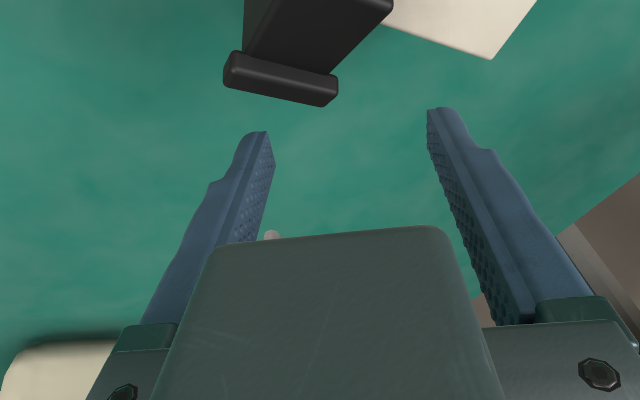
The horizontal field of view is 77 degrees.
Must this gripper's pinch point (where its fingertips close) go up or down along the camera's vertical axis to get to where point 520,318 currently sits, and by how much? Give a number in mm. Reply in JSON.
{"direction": "down", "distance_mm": 47}

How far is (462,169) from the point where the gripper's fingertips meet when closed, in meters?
0.06

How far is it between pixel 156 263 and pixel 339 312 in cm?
34.3

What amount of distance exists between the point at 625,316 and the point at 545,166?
0.71 m

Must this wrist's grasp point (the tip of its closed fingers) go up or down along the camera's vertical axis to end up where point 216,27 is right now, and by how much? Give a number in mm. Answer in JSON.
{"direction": "up", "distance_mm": 62}

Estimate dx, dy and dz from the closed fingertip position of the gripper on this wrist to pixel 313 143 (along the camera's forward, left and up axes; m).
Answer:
(0.115, 0.016, 0.014)

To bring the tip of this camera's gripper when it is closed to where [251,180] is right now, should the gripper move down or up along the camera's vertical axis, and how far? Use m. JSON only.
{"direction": "down", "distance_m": 0.019}

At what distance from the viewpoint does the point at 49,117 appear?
22.4 cm

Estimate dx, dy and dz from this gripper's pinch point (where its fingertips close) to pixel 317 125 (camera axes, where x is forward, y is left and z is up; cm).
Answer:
(10.3, 1.3, 2.4)

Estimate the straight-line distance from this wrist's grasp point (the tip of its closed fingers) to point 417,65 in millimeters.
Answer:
112

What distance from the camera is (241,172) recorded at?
137 millimetres

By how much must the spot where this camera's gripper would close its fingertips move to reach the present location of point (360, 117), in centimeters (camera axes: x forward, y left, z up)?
(10.6, -1.6, 3.0)

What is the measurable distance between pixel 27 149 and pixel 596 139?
1.390ft

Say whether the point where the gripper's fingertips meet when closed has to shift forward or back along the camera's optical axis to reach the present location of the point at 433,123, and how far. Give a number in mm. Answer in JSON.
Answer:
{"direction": "back", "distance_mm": 20}

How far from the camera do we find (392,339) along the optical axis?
3.7cm

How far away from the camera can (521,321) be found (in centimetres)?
7.7

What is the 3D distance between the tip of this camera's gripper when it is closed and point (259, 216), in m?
0.05

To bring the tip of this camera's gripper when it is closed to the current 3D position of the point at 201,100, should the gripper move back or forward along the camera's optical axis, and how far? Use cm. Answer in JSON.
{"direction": "forward", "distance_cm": 7.0}

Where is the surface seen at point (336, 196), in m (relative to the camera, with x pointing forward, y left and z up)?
(0.332, -0.014, 0.003)

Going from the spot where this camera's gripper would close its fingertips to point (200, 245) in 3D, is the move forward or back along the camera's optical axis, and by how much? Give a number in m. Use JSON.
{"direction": "back", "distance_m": 0.060}
